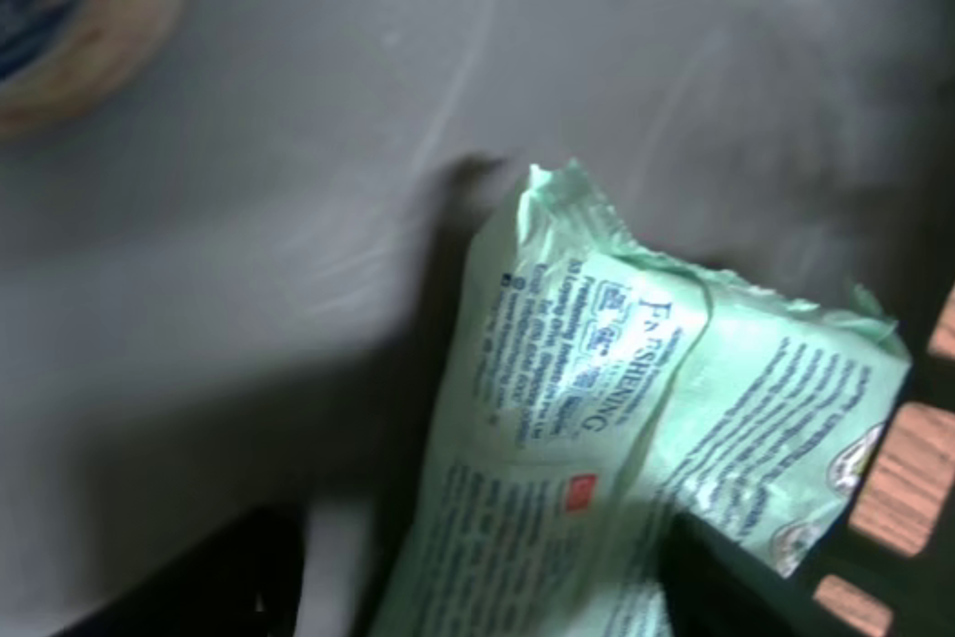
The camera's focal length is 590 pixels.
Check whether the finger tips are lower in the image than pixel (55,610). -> No.
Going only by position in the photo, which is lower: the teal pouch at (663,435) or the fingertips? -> The fingertips are lower in the photo.
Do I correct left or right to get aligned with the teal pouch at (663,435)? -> Right, judging by the image.
